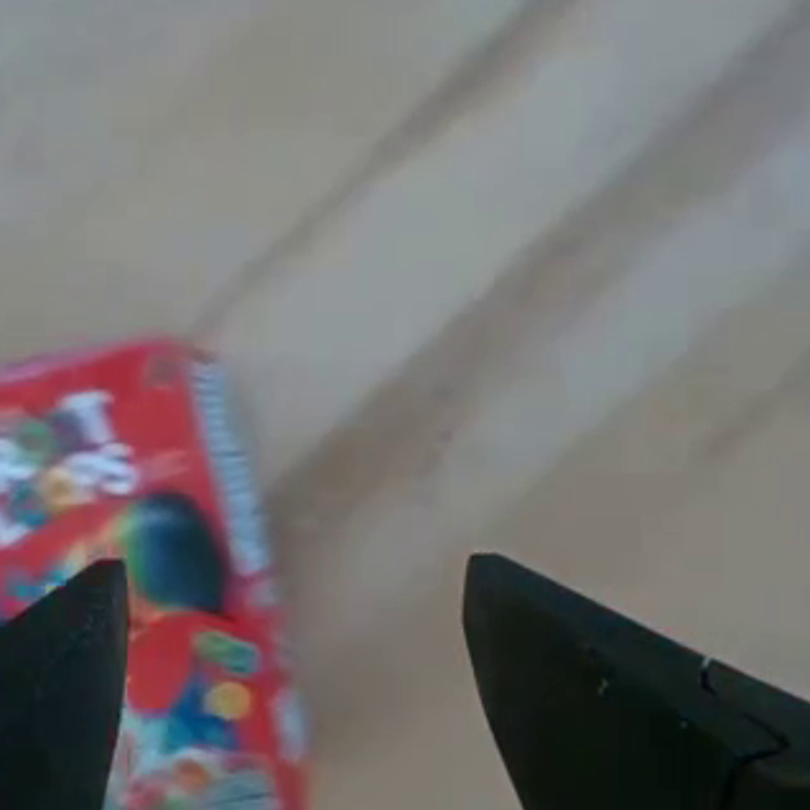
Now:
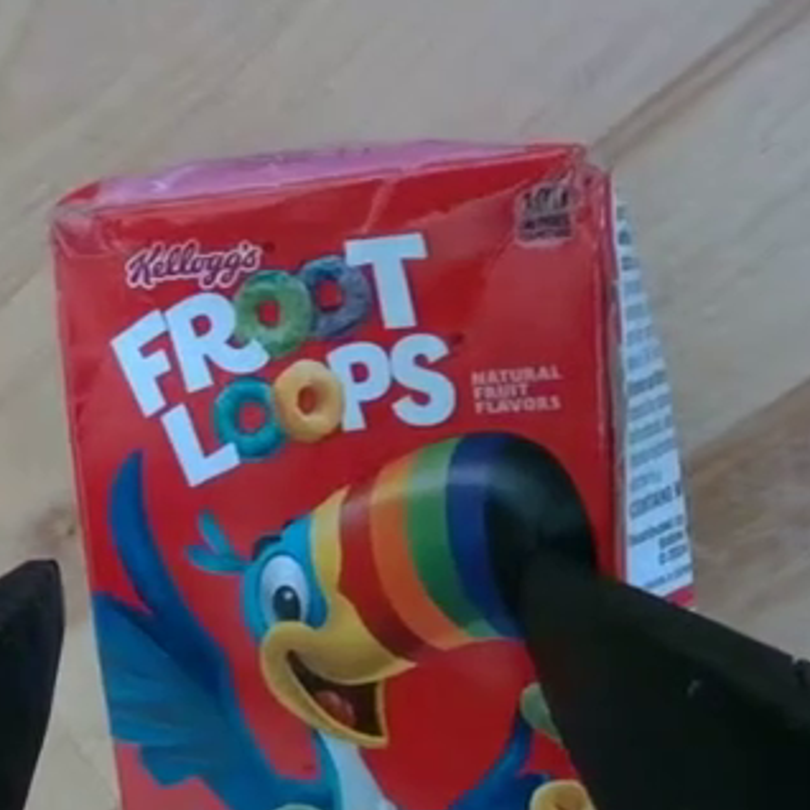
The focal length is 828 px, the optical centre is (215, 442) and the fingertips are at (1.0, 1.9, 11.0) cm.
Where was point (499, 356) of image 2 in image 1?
[154, 449]
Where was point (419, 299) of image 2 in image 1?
[109, 424]
